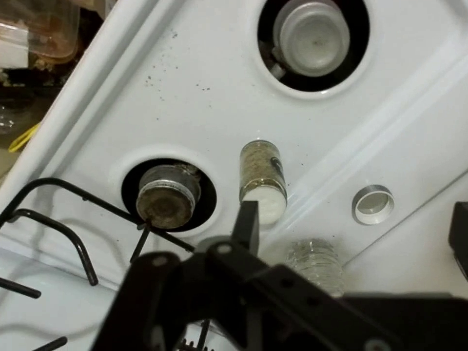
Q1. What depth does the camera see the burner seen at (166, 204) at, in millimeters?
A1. About 383 mm.

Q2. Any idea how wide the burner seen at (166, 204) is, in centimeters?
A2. About 6.4 cm.

